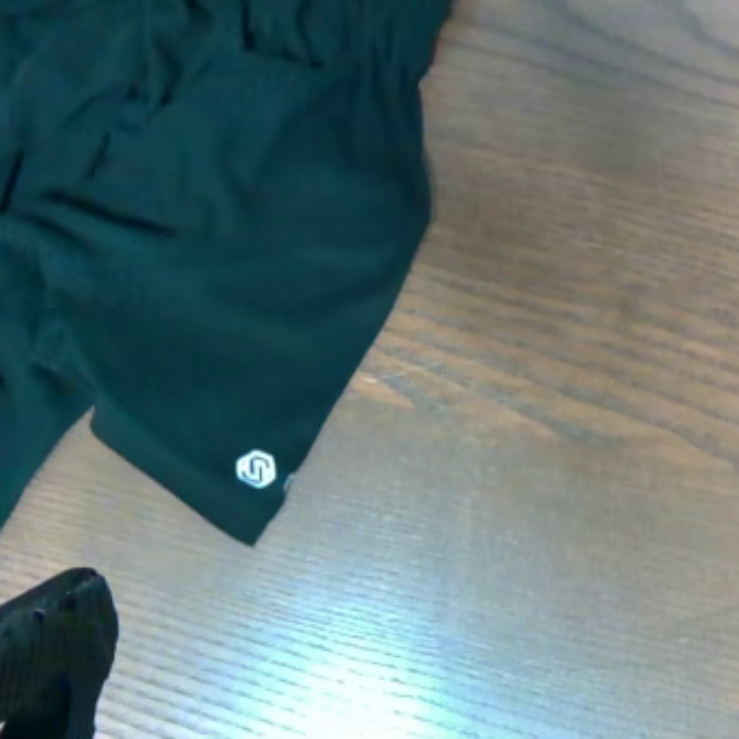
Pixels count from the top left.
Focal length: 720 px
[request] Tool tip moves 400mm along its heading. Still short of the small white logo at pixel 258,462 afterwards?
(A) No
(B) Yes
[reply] (A) No
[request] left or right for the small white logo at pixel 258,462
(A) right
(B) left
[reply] (B) left
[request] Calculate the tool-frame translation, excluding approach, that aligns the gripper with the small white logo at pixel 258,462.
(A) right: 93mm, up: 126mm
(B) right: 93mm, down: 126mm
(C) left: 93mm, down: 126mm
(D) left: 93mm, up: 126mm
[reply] (C) left: 93mm, down: 126mm
